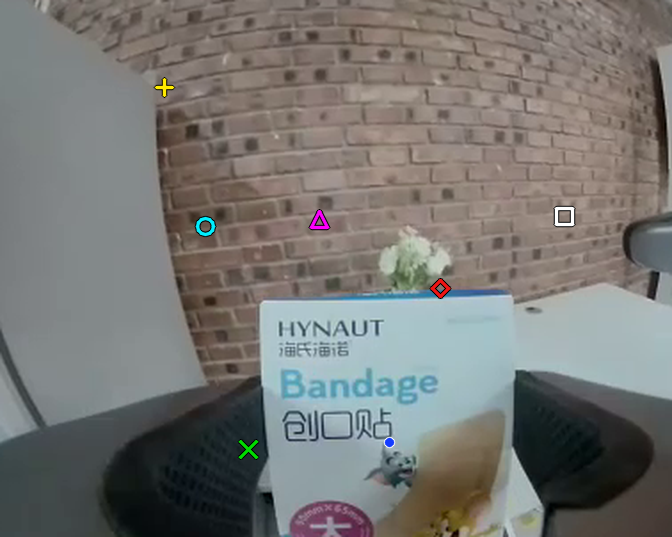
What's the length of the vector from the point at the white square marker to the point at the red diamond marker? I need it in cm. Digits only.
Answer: 57.8
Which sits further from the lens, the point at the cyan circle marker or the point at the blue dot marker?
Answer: point at the cyan circle marker
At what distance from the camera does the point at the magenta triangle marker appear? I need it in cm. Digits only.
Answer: 74.5
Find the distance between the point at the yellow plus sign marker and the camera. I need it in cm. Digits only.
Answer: 63.4
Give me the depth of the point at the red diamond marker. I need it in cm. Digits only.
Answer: 81.2
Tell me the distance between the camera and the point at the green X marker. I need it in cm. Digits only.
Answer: 5.8
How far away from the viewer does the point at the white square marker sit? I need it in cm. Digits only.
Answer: 76.0
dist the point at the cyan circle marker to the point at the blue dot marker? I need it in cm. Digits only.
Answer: 79.6
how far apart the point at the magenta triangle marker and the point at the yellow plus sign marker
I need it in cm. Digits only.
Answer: 59.7
